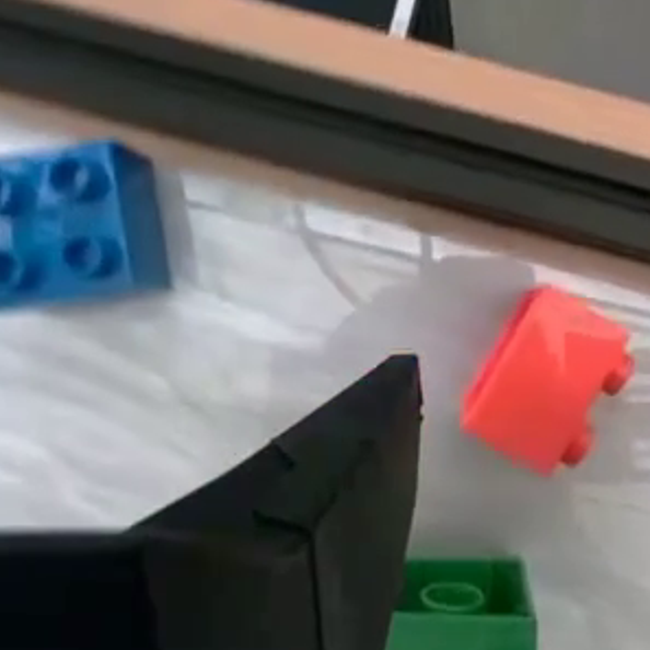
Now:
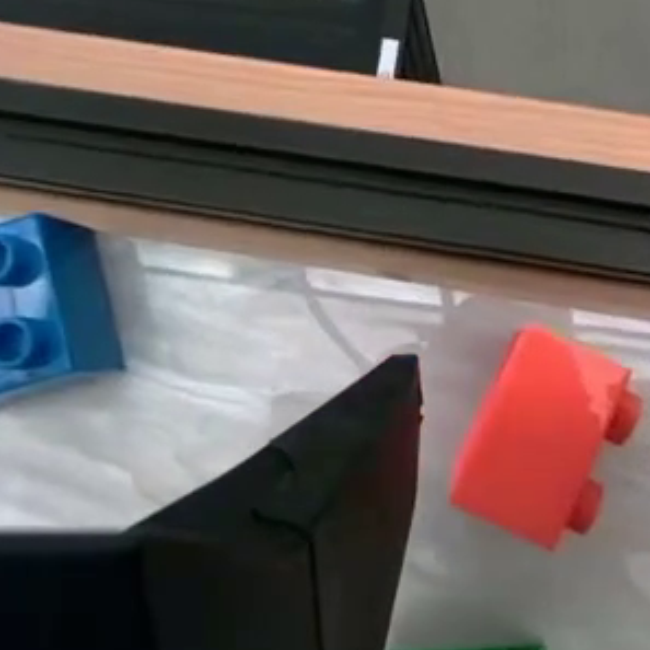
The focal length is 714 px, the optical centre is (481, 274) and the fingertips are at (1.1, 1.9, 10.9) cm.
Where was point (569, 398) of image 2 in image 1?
[571, 354]
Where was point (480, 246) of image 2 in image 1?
[499, 209]
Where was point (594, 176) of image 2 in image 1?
[610, 159]
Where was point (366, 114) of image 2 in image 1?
[407, 79]
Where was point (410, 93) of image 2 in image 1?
[445, 61]
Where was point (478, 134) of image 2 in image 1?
[508, 109]
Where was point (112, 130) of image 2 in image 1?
[174, 68]
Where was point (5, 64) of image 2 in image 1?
out of view
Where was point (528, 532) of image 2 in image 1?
[526, 462]
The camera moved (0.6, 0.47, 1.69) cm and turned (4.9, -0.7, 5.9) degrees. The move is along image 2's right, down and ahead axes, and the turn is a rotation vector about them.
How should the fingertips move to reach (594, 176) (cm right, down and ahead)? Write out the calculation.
Same point in image 1: (610, 159)
Lens distortion: small
Corrected for the turn = (610, 159) rotated by (-4.9, 0.7, -5.9) degrees = (608, 208)
Parallax in y = 208 − 176 = 32 px
Pixels from centre = 208 − 274 = -66 px
Depth = (focal length × move down − pixels from centre × move ahead) / parallax = (714 × 0.47 − (-66) × 1.69) / 32 = (335.58 − (-111.54)) / 32 = 447.12 / 32 = 14.0 cm
Right of the camera = (x − centre x) × depth / focal length = (594 − 481) × 14.0 / 714 = 2.2 cm
Down from the camera = (y − centre y) × depth / focal length = (176 − 274) × 14.0 / 714 = -1.9 cm
Offset = (right, down, depth) − fingertips = (2.2, -1.9, 14.0) − (1.1, 1.9, 10.9) = (1.1, -3.8, 3.1) cm
Would the fingertips close on that exact spot? no
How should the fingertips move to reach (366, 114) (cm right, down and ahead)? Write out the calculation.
Same point in image 1: (407, 79)
Lens distortion: small
Corrected for the turn = (407, 79) rotated by (-4.9, 0.7, -5.9) degrees = (401, 151)
Parallax in y = 151 − 114 = 37 px
Pixels from centre = 151 − 274 = -123 px
Depth = (focal length × move down − pixels from centre × move ahead) / parallax = (714 × 0.47 − (-123) × 1.69) / 37 = (335.58 − (-207.87)) / 37 = 543.45 / 37 = 14.7 cm
Right of the camera = (x − centre x) × depth / focal length = (366 − 481) × 14.7 / 714 = -2.4 cm
Down from the camera = (y − centre y) × depth / focal length = (114 − 274) × 14.7 / 714 = -3.3 cm
Offset = (right, down, depth) − fingertips = (-2.4, -3.3, 14.7) − (1.1, 1.9, 10.9) = (-3.5, -5.2, 3.8) cm
Would the fingertips close on that exact spot? no
